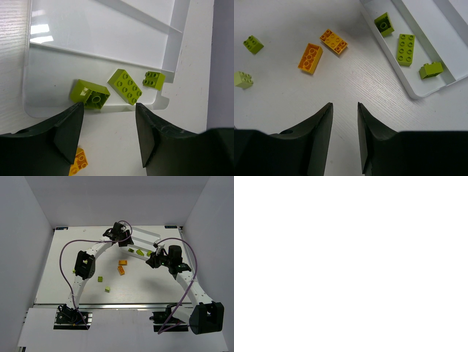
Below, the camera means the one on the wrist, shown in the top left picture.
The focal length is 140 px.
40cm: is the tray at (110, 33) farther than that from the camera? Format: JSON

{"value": false}

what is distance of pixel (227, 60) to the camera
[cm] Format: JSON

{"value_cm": 47.0}

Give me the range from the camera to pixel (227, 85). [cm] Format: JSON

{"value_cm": 49.8}

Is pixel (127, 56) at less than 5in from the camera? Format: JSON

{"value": false}

